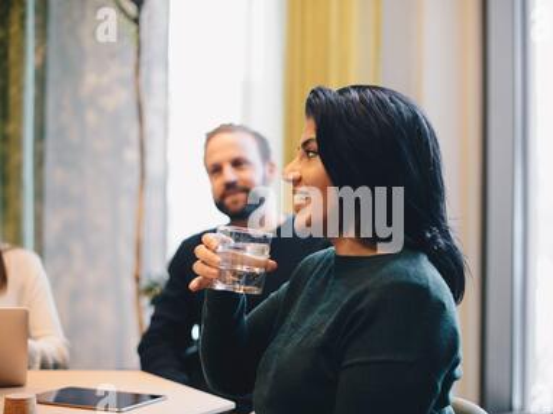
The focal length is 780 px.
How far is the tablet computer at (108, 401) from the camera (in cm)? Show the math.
Opposite edges: (36, 395), (165, 398)
Actual span ≈ 22.8 cm
Span in the image = √((165 - 36)² + (398 - 395)²) = 129 px
Depth = focal length × actual span / span in the image = 780 × 22.8 / 129 = 137.9 cm
